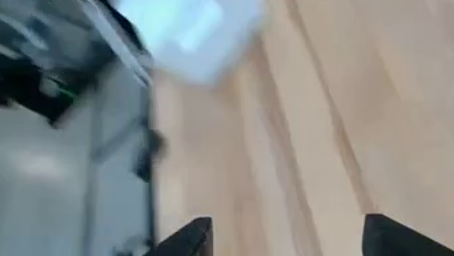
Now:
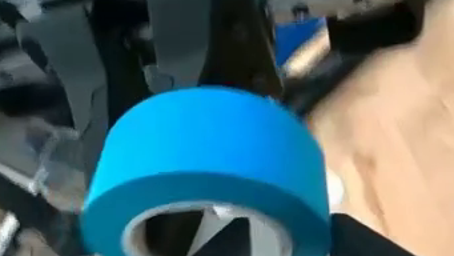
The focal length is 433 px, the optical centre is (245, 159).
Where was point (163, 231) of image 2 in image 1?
moved
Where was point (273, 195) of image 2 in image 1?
moved
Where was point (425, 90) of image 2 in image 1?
out of view
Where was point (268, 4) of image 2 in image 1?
out of view
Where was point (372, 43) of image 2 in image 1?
moved
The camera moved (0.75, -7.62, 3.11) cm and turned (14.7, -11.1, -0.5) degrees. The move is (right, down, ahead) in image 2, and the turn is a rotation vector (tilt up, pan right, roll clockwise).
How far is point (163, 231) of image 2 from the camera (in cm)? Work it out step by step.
Same point in image 1: it moved, so can't triangulate
Estimated depth ≈ 11.7 cm
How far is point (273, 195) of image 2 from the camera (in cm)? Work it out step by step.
Same point in image 1: it moved, so can't triangulate
Estimated depth ≈ 9.3 cm
